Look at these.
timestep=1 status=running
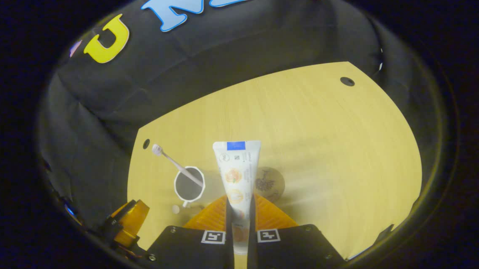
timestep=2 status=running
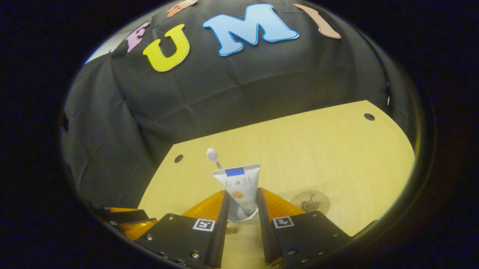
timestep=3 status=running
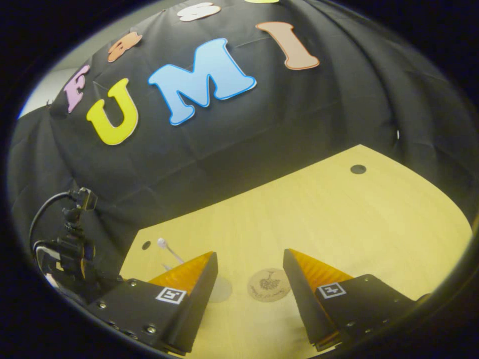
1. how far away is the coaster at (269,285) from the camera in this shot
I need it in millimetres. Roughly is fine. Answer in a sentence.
It's 233 millimetres away.
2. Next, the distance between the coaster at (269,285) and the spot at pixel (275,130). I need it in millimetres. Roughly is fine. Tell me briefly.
Estimated: 509 millimetres.
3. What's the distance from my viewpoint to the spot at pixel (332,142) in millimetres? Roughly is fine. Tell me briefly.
About 552 millimetres from the camera.
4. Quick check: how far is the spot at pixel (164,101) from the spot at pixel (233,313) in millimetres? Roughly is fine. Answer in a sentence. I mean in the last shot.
It's about 726 millimetres.
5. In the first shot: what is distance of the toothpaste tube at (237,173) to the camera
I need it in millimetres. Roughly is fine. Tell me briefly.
Estimated at 102 millimetres.
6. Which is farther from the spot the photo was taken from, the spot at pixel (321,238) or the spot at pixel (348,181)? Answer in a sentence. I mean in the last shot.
The spot at pixel (348,181) is further away.
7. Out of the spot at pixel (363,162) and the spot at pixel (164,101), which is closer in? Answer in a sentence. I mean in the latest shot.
The spot at pixel (363,162) is nearer the lens.
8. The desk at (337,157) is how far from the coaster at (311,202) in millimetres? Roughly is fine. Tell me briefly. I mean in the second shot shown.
roughly 145 millimetres
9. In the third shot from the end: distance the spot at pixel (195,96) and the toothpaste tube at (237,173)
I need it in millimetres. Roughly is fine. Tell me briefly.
approx 572 millimetres
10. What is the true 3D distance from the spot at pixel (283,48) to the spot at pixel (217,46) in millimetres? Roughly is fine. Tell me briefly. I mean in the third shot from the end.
Around 235 millimetres, point to point.
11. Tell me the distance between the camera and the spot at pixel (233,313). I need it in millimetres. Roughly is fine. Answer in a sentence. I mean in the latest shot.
Its depth is about 198 millimetres.
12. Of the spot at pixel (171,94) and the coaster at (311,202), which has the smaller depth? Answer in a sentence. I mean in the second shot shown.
The closer one is the coaster at (311,202).
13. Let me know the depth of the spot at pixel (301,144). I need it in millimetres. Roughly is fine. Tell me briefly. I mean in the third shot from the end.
Around 290 millimetres.
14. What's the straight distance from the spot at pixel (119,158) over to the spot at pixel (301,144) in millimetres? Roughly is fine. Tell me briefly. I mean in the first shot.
Around 1036 millimetres.
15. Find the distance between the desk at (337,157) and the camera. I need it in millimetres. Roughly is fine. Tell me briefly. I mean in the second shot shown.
Looks like 224 millimetres.
